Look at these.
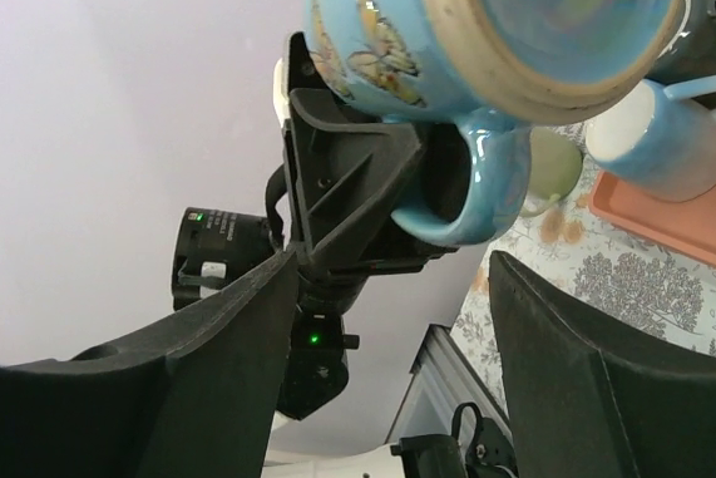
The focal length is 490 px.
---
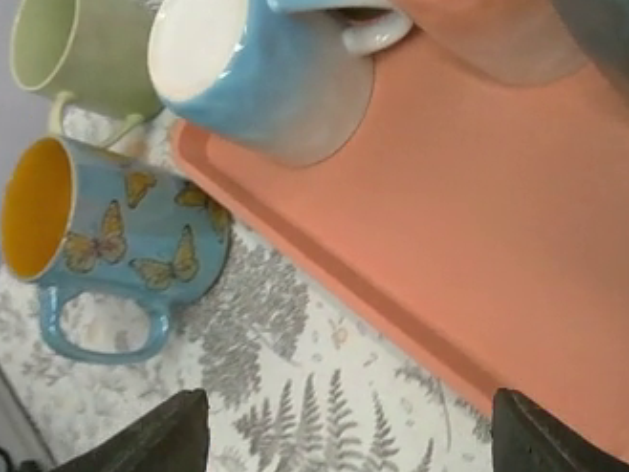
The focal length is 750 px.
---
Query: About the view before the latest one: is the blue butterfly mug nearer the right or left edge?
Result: right
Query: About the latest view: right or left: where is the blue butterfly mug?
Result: left
